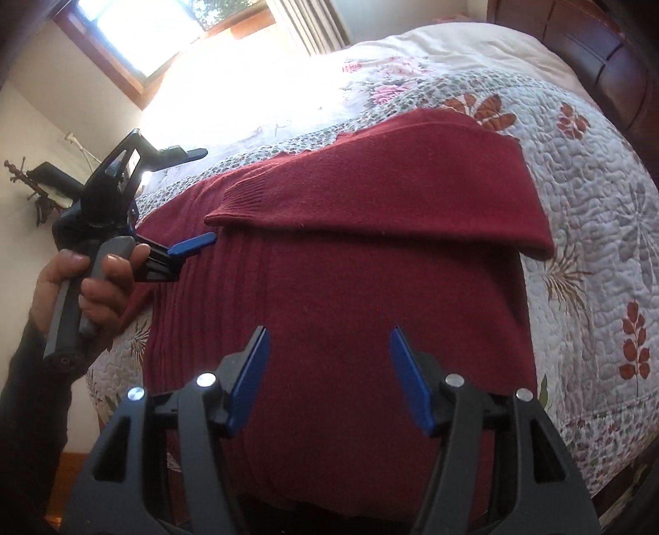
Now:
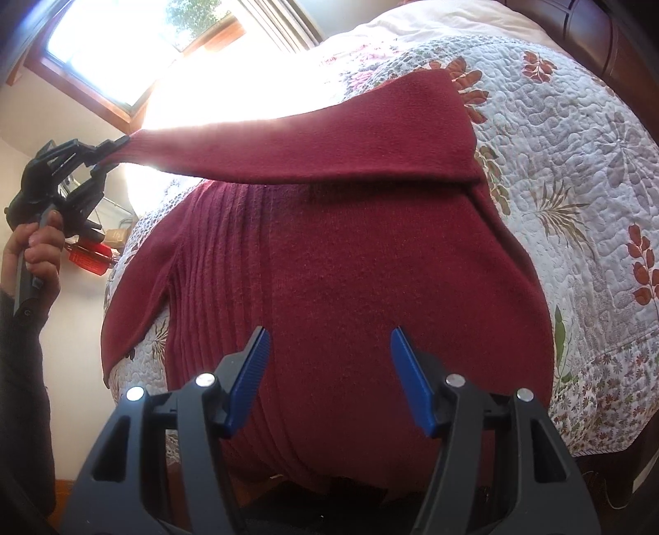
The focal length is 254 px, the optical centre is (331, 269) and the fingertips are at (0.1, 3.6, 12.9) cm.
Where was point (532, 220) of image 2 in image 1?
[537, 283]
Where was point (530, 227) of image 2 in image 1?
[534, 290]
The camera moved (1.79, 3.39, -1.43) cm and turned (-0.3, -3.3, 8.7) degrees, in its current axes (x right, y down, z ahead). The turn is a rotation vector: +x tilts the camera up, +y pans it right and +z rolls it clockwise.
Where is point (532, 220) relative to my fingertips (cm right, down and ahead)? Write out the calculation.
Same point in image 1: (537, 283)
Lens distortion: too large to triangulate
Depth ≈ 21.9 cm
Right of the camera ≈ 23.1 cm
Down from the camera ≈ -5.7 cm
From the fingertips = (right, down, depth) - fingertips = (23.1, -5.7, 21.9) - (0.1, 3.6, 12.9) = (23.0, -9.3, 9.0) cm
Would the fingertips close on that exact spot? no
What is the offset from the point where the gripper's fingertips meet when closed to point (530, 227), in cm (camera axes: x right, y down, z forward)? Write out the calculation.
Same point in image 1: (534, 290)
Lens distortion: too large to triangulate
Depth ≈ 21.6 cm
Right of the camera ≈ 22.4 cm
Down from the camera ≈ -4.8 cm
From the fingertips = (right, down, depth) - fingertips = (22.4, -4.8, 21.6) - (0.1, 3.6, 12.9) = (22.3, -8.4, 8.7) cm
Would the fingertips close on that exact spot? no
